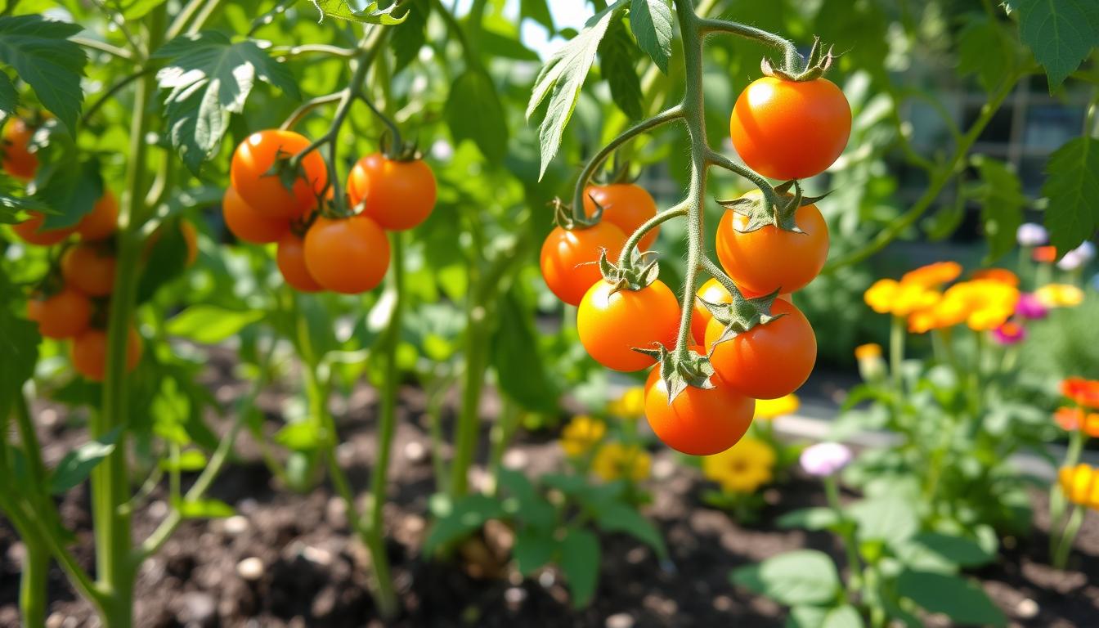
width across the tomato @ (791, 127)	3.2 centimeters
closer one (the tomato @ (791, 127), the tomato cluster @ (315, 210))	The tomato
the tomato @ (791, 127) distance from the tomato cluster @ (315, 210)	16.8 centimeters
